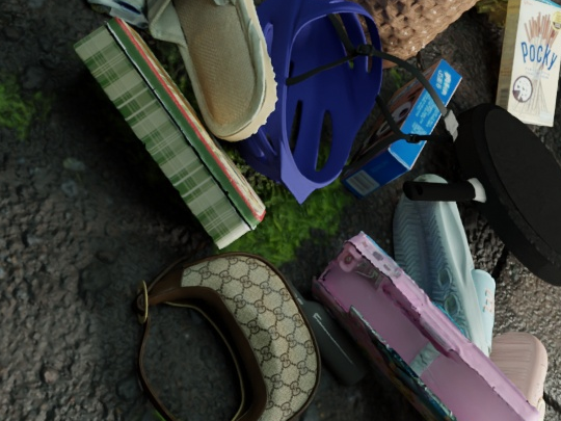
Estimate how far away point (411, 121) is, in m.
0.976
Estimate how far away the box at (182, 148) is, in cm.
80.3
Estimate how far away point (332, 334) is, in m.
0.854
